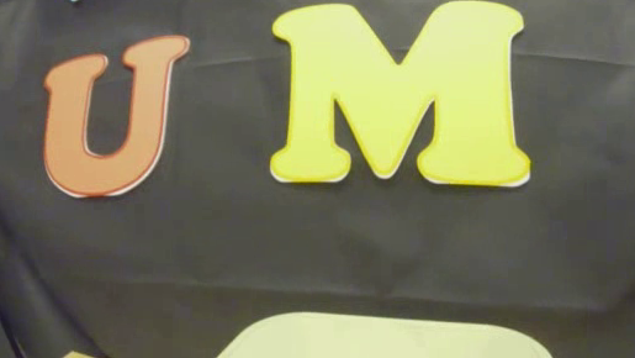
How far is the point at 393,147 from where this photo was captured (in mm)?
509

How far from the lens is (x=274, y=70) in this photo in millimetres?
552

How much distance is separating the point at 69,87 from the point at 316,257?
1.888 ft

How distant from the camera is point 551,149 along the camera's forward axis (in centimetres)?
44.2

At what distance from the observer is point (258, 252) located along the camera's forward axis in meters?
0.562

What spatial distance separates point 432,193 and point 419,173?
0.033m

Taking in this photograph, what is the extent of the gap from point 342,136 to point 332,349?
358 mm

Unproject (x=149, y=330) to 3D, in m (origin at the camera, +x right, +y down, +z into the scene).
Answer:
(-0.304, 0.282, 0.604)

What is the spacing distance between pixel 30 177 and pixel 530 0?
0.889 metres

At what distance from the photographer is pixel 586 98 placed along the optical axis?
1.373 feet

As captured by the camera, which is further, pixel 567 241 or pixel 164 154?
pixel 164 154

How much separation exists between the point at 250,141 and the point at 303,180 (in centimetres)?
10.2

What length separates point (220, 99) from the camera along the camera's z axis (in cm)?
57.1

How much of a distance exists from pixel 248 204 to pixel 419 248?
250 millimetres

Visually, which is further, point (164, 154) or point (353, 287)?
point (164, 154)

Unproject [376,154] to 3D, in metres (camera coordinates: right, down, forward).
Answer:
(0.076, -0.037, 0.516)

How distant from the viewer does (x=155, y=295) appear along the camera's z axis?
0.594 m

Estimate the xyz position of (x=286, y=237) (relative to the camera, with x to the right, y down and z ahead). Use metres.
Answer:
(-0.044, 0.093, 0.553)

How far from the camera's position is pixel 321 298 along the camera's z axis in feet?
1.778

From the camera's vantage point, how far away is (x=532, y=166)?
452mm
